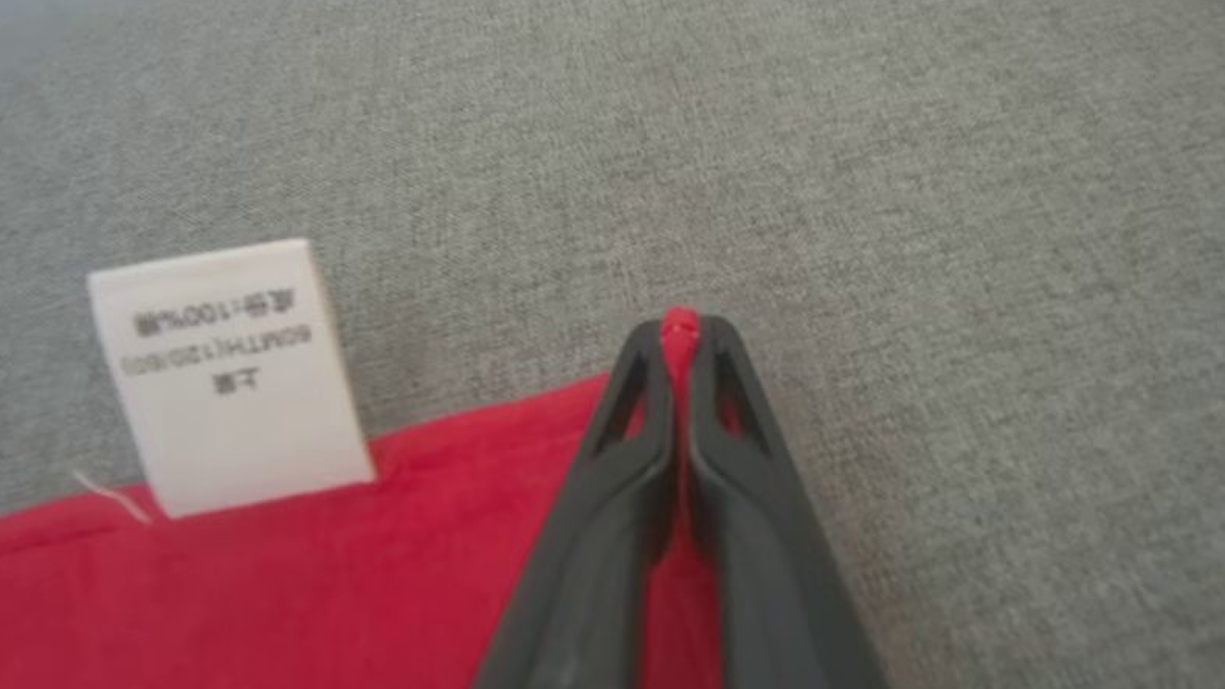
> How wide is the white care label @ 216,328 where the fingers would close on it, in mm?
Something like 24 mm.
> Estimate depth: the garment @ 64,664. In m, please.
The depth is 0.086 m.
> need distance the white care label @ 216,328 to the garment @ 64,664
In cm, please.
It's about 4.5 cm.
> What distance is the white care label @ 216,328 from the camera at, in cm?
About 8.4 cm from the camera.
